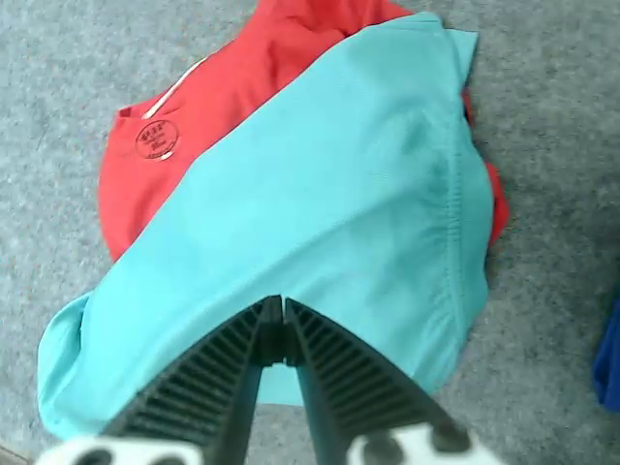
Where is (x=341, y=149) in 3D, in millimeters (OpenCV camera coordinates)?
(17, -43, 221)

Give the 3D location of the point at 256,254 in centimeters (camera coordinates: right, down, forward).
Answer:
(-2.7, 1.0, 22.3)

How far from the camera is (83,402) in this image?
0.233 metres

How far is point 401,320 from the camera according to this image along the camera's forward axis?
220 millimetres

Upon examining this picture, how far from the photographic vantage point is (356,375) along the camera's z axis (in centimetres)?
9.5

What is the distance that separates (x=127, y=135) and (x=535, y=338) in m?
0.281

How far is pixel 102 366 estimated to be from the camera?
0.775 ft

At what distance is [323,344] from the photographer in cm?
10.6

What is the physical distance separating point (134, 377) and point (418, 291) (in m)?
0.151

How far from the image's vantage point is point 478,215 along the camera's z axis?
22.5 cm

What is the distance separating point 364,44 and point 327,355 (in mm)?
182

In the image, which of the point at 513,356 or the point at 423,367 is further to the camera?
the point at 513,356

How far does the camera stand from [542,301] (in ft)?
0.851

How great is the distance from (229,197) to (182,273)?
0.162 ft

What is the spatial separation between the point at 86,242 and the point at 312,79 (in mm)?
193

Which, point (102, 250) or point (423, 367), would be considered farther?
point (102, 250)

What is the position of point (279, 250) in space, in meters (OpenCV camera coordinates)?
(-0.015, 0.008, 0.220)

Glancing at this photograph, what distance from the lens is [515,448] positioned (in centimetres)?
26.0

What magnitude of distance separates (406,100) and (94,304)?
21.6 cm

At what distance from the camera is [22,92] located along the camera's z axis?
0.315 metres

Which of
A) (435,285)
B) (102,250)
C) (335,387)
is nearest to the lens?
(335,387)

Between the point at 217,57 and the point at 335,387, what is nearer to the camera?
the point at 335,387

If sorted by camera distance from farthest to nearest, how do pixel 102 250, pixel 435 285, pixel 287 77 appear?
1. pixel 102 250
2. pixel 287 77
3. pixel 435 285
